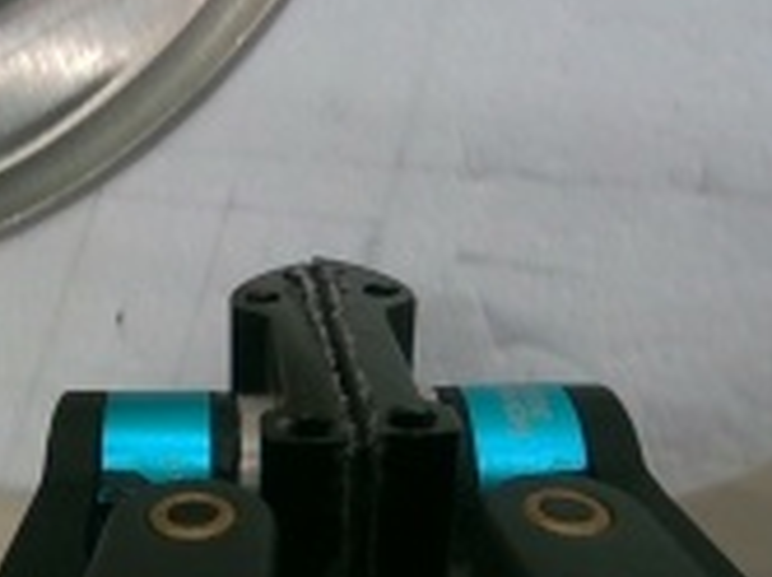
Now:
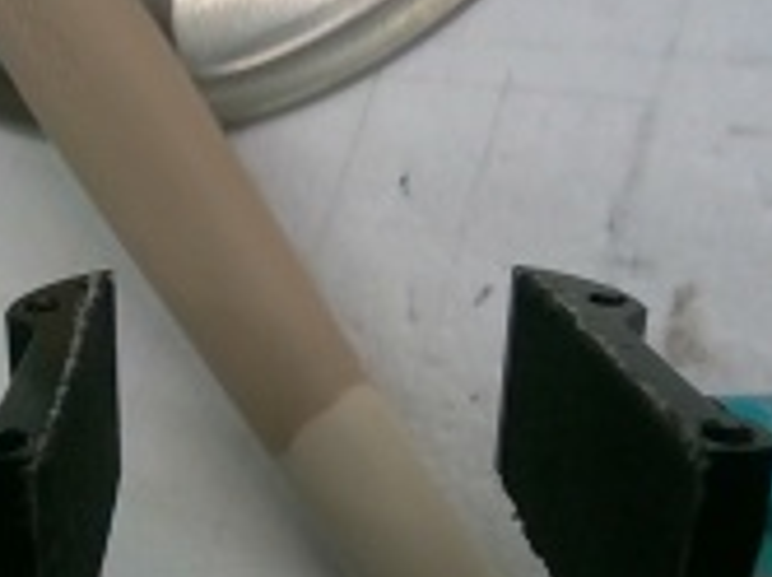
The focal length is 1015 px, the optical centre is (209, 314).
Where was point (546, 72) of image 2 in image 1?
[271, 187]
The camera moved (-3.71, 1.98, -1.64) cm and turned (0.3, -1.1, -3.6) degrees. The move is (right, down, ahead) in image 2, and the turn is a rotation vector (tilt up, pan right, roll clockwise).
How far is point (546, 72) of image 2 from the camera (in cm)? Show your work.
Same point in image 1: (271, 187)
Lens distortion: small
With the camera's turn undone = (271, 187) rotated by (-0.3, 1.1, 3.6) degrees = (298, 197)
Shift in x = 298 - 546 = -248 px
Pixels from centre = 298 - 209 = 89 px
Depth = (focal length × move right - pixels from centre × move ahead) / shift = (1015 × (-3.71) - 89 × (-1.64)) / (-248) = (-3765.65 - (-145.96)) / (-248) = -3619.69 / (-248) = 14.6 cm
